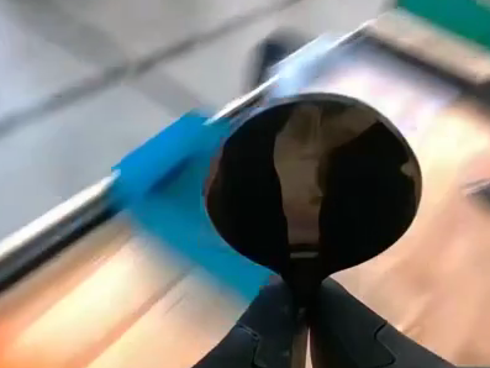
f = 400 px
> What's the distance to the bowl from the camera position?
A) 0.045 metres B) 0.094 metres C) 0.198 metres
B) 0.094 metres
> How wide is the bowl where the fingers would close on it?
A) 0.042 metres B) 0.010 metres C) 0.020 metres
A) 0.042 metres
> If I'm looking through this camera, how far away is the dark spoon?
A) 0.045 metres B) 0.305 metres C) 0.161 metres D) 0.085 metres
D) 0.085 metres
